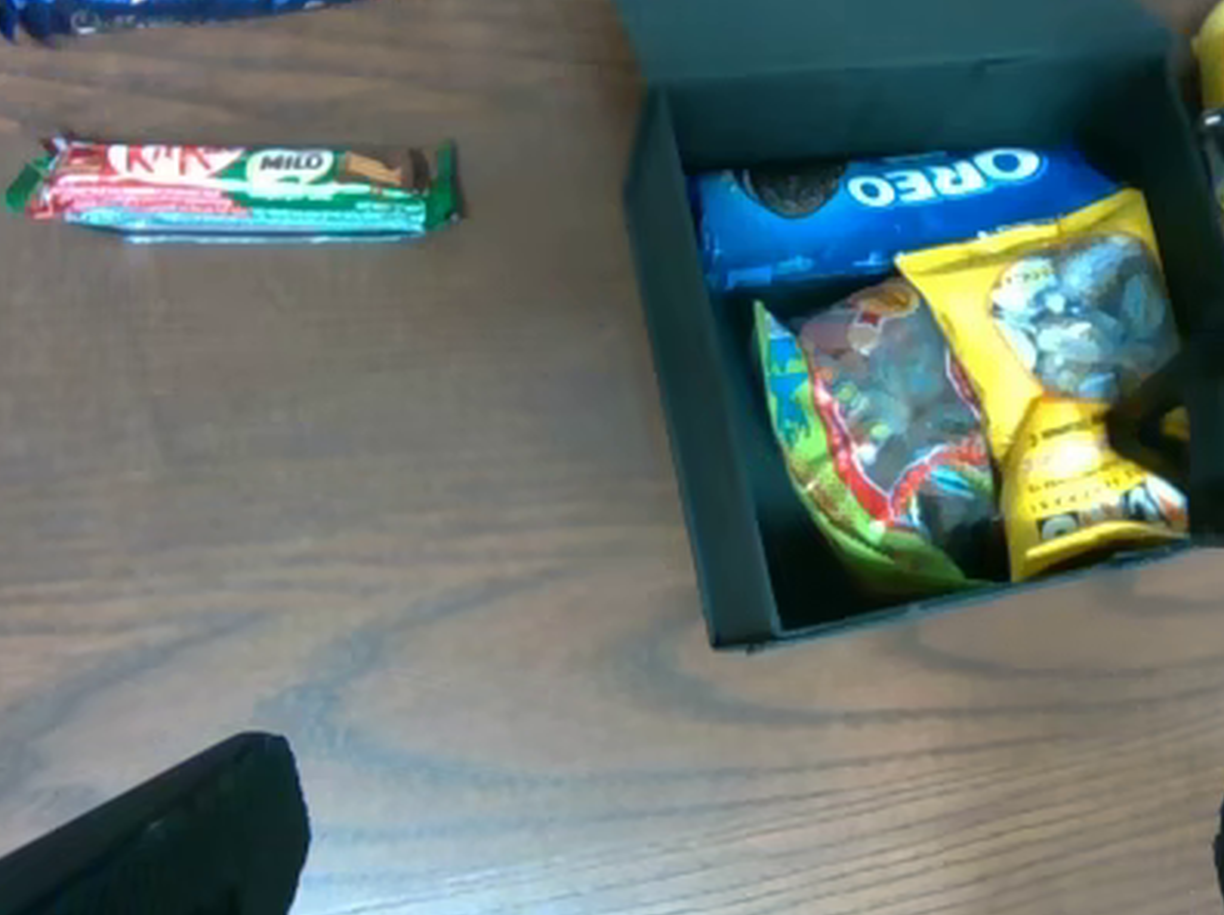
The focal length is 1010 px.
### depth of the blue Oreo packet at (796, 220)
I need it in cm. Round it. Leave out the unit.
36

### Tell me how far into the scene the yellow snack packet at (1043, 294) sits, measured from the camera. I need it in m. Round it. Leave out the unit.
0.36

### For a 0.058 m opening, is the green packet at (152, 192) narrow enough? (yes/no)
yes

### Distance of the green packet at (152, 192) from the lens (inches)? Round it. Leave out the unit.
13

